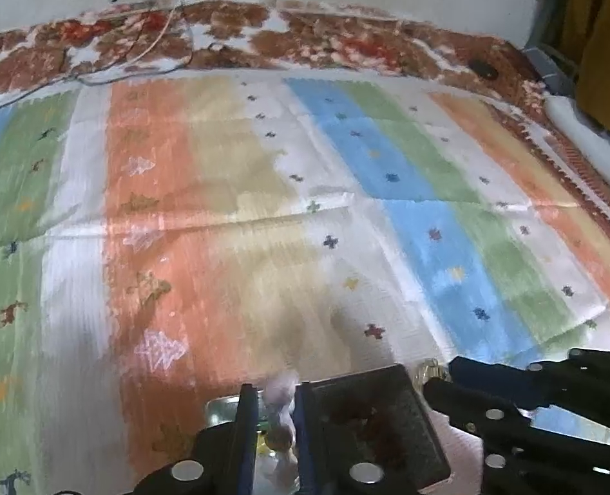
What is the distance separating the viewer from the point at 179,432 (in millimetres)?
251

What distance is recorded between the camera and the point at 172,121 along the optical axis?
541mm

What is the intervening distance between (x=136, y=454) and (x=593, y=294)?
1.997 feet

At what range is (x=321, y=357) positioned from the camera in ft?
1.07

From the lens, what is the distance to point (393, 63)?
2.955ft

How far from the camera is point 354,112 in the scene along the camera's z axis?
66.8 cm

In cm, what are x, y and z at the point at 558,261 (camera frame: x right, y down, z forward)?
(38.2, 0.8, 50.8)

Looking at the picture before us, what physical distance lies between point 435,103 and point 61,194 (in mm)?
746

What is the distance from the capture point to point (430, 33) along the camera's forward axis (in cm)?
104.0

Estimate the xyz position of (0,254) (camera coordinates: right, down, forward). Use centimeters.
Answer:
(-31.3, -0.4, 32.3)

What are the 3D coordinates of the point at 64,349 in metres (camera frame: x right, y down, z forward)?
(-0.198, 0.079, 0.274)

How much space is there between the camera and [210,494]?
0.07 metres

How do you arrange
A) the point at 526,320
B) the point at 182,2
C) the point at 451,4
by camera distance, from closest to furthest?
the point at 526,320, the point at 182,2, the point at 451,4

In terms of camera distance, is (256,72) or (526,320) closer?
(526,320)

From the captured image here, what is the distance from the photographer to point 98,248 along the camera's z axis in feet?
1.17

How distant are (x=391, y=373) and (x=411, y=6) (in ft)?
3.82

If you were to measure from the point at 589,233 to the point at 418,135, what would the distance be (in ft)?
1.21

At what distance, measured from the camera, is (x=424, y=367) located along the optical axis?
1.070ft

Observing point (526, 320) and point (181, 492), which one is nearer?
point (181, 492)

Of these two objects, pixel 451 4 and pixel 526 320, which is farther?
pixel 451 4

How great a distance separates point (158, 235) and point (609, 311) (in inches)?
24.20

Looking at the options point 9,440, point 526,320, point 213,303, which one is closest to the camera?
point 9,440

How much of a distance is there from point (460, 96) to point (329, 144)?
0.52 m
